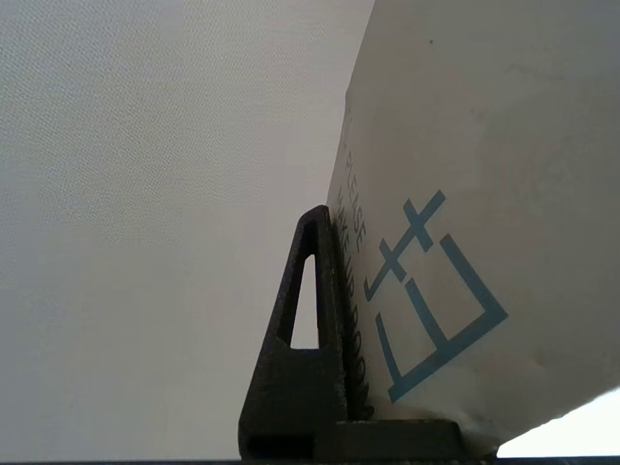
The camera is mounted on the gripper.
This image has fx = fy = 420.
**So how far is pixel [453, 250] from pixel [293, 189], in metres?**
That's roughly 0.215 metres.

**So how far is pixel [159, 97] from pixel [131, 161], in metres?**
That's roughly 0.036 metres.

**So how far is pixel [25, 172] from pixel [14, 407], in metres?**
That's roughly 0.173 metres.

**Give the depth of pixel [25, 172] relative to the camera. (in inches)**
7.6 inches.

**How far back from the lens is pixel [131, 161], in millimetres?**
Around 213 millimetres.

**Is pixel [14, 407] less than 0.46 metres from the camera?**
yes

